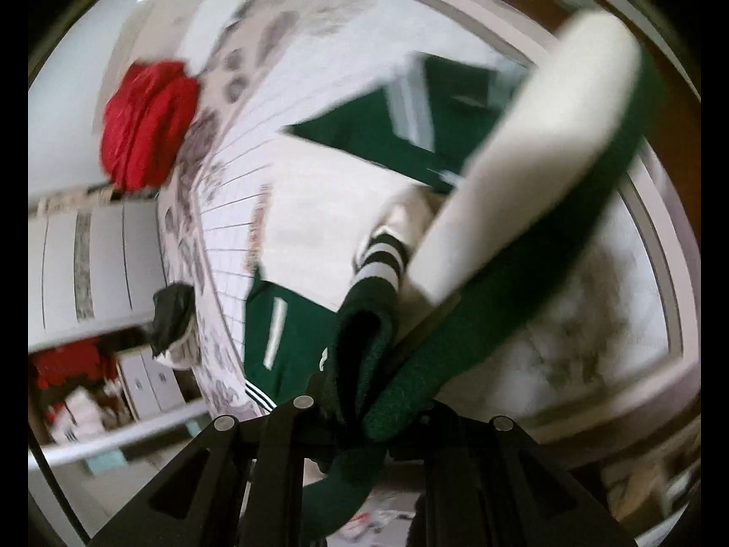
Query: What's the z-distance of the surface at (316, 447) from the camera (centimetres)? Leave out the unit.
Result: 6.6
